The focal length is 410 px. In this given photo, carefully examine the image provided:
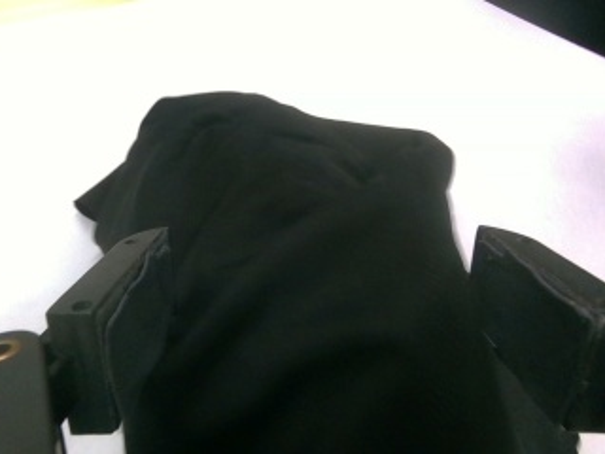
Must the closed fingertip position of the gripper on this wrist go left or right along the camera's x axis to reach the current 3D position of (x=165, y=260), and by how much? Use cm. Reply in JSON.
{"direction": "left", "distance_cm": 3.5}

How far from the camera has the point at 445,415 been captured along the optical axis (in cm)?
10.0

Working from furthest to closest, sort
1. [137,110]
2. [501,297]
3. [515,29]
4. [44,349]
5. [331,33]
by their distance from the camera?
[515,29], [331,33], [137,110], [501,297], [44,349]

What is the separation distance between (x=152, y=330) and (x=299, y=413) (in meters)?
0.04

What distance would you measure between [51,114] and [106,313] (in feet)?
0.68

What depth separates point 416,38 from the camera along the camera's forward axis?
370 millimetres

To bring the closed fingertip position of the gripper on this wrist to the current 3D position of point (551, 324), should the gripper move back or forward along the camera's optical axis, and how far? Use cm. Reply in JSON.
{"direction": "back", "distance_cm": 4.2}

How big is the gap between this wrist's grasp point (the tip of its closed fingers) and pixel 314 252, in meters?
0.02

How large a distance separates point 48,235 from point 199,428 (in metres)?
0.12

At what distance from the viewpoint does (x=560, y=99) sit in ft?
1.15

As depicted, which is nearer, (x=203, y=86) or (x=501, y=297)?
(x=501, y=297)

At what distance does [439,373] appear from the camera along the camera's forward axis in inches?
4.06

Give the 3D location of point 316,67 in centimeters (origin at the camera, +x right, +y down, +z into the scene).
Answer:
(1.0, -12.0, 30.8)

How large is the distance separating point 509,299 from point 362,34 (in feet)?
1.07

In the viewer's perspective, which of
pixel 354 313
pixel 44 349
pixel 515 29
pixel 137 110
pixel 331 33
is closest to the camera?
pixel 44 349

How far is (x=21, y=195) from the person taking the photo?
0.19 m

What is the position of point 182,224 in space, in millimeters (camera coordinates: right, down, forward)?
(-41, -1, 139)

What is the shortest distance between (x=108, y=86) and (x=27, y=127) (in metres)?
0.06

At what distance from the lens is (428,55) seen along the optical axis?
354 mm

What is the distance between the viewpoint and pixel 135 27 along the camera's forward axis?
0.966ft

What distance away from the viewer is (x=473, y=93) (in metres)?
0.33

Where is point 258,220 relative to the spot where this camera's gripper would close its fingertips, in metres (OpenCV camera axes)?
(-0.019, -0.010, 0.024)

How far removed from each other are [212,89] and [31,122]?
10.7 centimetres

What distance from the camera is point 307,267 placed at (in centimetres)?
12.8

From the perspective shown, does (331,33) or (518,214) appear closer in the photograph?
(518,214)

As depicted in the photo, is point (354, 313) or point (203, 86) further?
point (203, 86)

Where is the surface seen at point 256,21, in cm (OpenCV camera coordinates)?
(-3.8, -16.8, 33.4)
